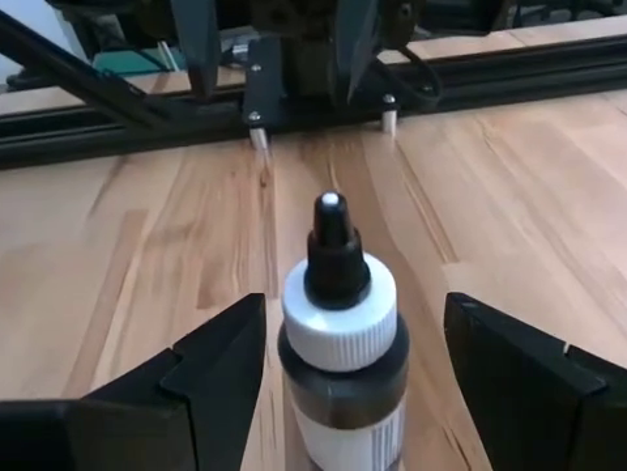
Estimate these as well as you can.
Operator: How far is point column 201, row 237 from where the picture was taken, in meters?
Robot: Roughly 0.266 meters from the viewpoint.
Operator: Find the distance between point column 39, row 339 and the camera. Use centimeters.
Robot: Approximately 21.6 centimeters.
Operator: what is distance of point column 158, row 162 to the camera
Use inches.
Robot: Maybe 13.4 inches.
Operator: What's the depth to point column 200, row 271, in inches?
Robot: Close to 9.5 inches.
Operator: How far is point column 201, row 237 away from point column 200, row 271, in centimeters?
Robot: Roughly 3.1 centimeters in a straight line.
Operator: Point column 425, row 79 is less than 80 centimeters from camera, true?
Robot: yes
